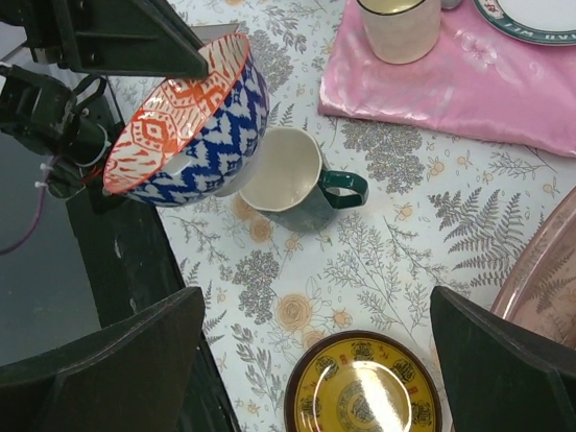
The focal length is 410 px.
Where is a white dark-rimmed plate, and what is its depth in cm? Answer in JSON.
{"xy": [552, 17], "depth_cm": 43.5}
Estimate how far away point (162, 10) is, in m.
0.261
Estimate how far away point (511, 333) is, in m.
0.097
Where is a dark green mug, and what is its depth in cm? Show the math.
Location: (292, 187)
Edges: (272, 220), (322, 158)
Span in pixels = √((322 − 272)² + (220 − 158)²) = 80 px
Physical span ≈ 7.3 cm
Depth = focal length × physical span / span in pixels = 410 × 7.3 / 80 = 37.4 cm
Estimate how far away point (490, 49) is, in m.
0.443
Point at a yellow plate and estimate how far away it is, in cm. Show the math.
Location: (362, 403)
Edges: (285, 410), (439, 410)
Span in pixels = 439 − 285 = 154 px
Physical span ≈ 14.8 cm
Depth = focal length × physical span / span in pixels = 410 × 14.8 / 154 = 39.4 cm
